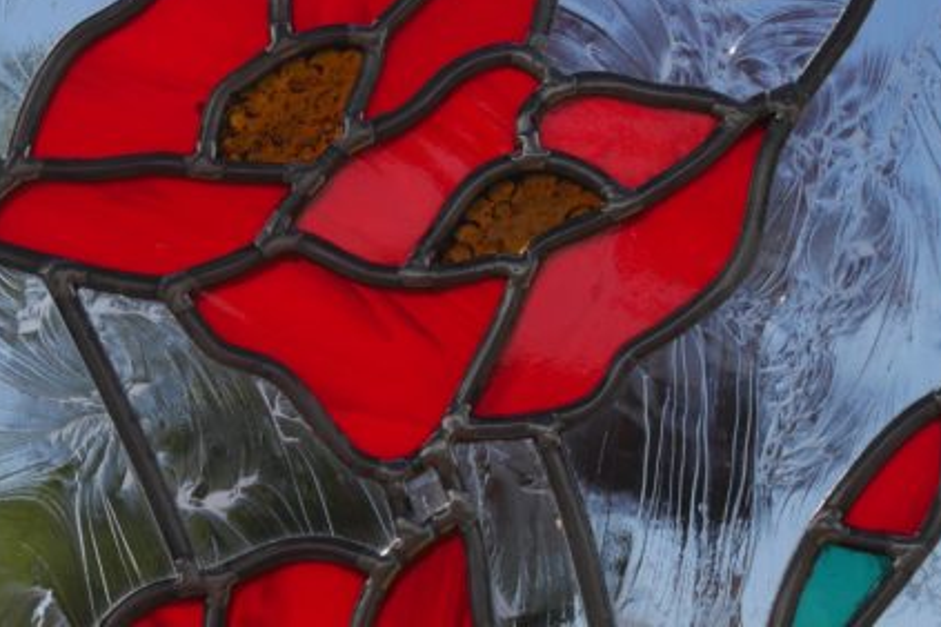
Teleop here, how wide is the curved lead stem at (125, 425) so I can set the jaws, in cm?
0.6 centimetres.
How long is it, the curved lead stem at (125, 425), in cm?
7.4 centimetres.
